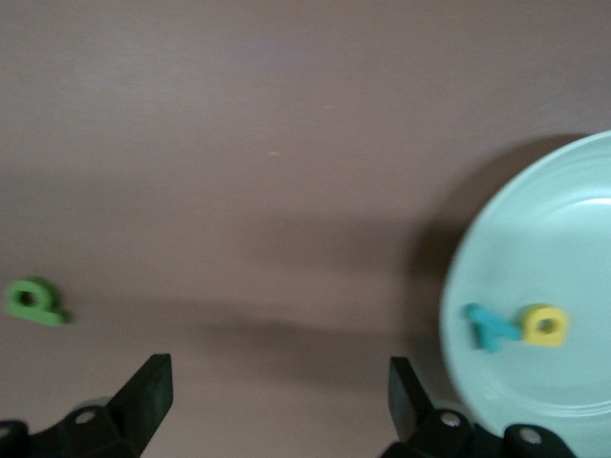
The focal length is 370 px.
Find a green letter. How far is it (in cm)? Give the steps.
Location: (35, 302)
Opposite edges: (33, 319), (44, 280)
Size in pixels = √((44 - 33)² + (319 - 280)²) = 41 px
Physical size ≈ 2.4 cm
Depth = focal length · physical size / size in pixels = 370 · 2.4 / 41 = 21.7 cm
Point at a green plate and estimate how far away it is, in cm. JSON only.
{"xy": [535, 220], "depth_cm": 21.2}
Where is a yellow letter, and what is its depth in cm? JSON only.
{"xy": [546, 325], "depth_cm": 22.3}
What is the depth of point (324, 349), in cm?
23.2
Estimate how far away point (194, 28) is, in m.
0.196
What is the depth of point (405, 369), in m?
0.133
